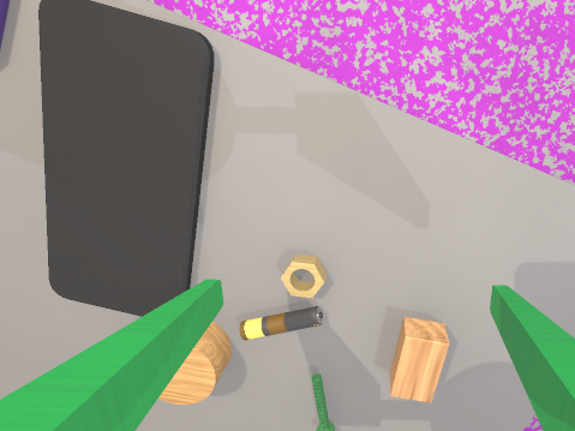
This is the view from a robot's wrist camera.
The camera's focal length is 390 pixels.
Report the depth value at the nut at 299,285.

Roughly 208mm

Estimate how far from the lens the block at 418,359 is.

Roughly 188mm

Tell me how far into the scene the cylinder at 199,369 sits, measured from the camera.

Roughly 215mm

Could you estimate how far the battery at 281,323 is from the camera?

Roughly 212mm

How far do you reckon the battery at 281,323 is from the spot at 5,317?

Roughly 161mm

